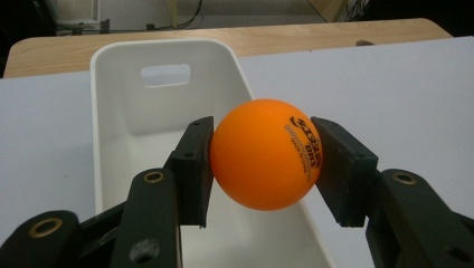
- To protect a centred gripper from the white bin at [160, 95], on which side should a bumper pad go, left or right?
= left
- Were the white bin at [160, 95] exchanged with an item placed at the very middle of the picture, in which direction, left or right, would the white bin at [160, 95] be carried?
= right
